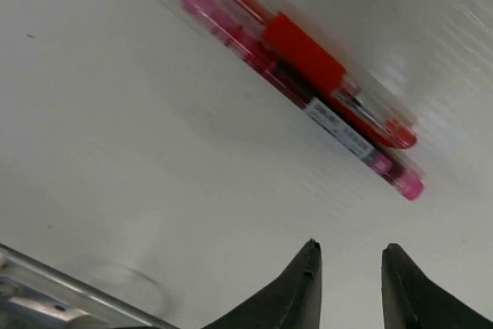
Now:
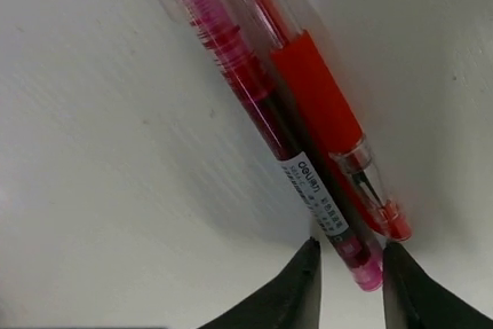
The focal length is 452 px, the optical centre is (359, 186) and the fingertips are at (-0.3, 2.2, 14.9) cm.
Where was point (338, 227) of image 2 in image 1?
[365, 150]
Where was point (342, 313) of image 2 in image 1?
[394, 223]
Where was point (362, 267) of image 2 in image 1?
[399, 179]
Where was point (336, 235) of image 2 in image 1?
[367, 156]
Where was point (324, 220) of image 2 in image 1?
[352, 147]
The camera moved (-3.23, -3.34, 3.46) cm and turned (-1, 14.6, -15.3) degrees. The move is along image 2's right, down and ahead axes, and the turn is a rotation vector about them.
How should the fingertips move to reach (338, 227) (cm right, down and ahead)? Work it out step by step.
In image 1: (365, 150)
Lens distortion: small
Corrected for the turn = (365, 150) rotated by (1, -14.6, 15.3) degrees = (260, 128)
Disparity in y = 128 - 227 = -99 px
Pixels from centre = 128 - 186 = -58 px
Depth = (focal length * move down - pixels from centre * move ahead) / disparity = (452 * (-3.34) - (-58) * 3.46) / (-99) = (-1509.68 - (-200.68)) / (-99) = -1309 / (-99) = 13.2 cm
Right of the camera = (x - centre x) * depth / focal length = (338 - 359) * 13.2 / 452 = -0.6 cm
Down from the camera = (y - centre y) * depth / focal length = (227 - 186) * 13.2 / 452 = 1.2 cm
From the fingertips = (right, down, depth) - fingertips = (-0.6, 1.2, 13.2) - (-0.3, 2.2, 14.9) = (-0.3, -1.0, -1.7) cm
Would the fingertips close on that exact spot? no
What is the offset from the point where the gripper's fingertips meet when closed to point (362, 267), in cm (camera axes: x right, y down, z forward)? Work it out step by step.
In image 1: (399, 179)
Lens distortion: small
Corrected for the turn = (399, 179) rotated by (1, -14.6, 15.3) degrees = (286, 166)
Disparity in y = 166 - 267 = -101 px
Pixels from centre = 166 - 186 = -20 px
Depth = (focal length * move down - pixels from centre * move ahead) / disparity = (452 * (-3.34) - (-20) * 3.46) / (-101) = (-1509.68 - (-69.2)) / (-101) = -1440.48 / (-101) = 14.3 cm
Right of the camera = (x - centre x) * depth / focal length = (362 - 359) * 14.3 / 452 = 0.1 cm
Down from the camera = (y - centre y) * depth / focal length = (267 - 186) * 14.3 / 452 = 2.6 cm
From the fingertips = (right, down, depth) - fingertips = (0.1, 2.6, 14.3) - (-0.3, 2.2, 14.9) = (0.4, 0.4, -0.6) cm
Would the fingertips close on that exact spot? yes
